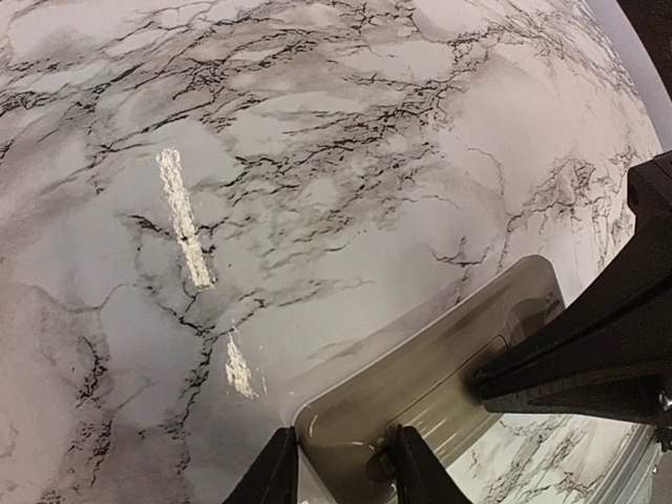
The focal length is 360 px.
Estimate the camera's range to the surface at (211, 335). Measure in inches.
Depth: 4.0 inches.
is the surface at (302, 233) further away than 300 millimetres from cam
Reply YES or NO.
NO
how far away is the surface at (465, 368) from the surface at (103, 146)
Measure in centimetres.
About 14.1 centimetres, straight-line.
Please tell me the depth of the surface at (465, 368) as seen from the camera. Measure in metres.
0.109 metres from the camera.
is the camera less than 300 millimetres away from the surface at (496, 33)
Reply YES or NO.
YES
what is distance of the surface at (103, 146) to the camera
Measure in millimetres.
Close to 96 millimetres.
